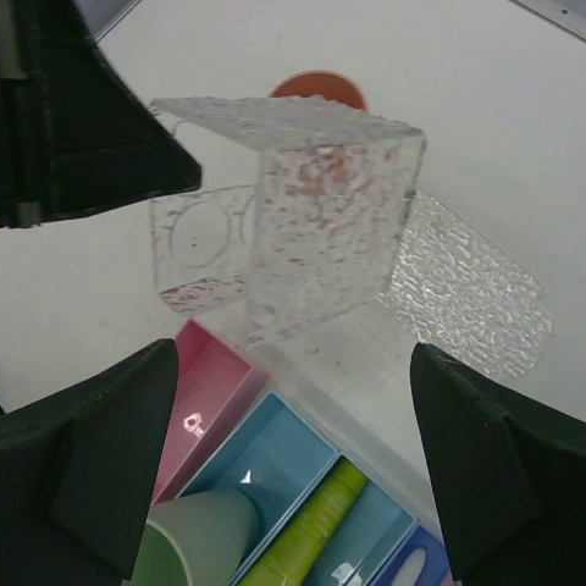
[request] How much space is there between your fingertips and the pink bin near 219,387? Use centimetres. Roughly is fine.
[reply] 33cm
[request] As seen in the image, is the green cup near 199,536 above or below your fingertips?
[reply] Below
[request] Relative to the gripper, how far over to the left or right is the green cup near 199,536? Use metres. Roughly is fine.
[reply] Left 0.06m
